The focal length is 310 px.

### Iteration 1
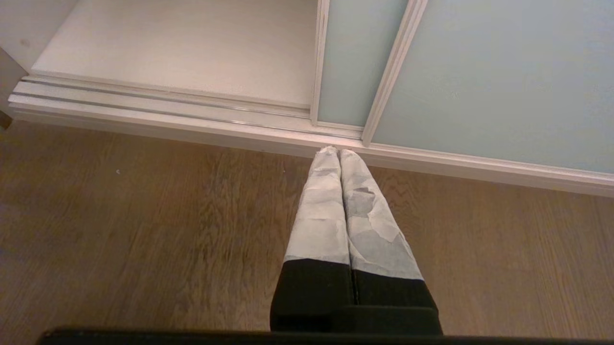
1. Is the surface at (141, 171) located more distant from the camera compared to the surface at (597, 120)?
Yes
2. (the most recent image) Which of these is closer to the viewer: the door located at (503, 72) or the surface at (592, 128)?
The door located at (503, 72)
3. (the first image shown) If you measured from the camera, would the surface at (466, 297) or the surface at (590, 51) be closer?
The surface at (590, 51)

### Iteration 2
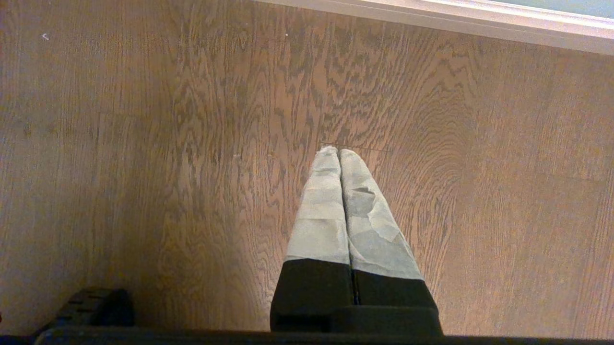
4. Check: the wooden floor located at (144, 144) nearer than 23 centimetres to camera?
No
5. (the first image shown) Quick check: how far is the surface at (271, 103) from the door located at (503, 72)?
48.3 centimetres
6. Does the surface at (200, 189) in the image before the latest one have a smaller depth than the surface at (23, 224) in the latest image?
No
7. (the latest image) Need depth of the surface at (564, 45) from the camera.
50.7 centimetres
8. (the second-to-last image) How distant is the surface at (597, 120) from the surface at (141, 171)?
95.6 centimetres
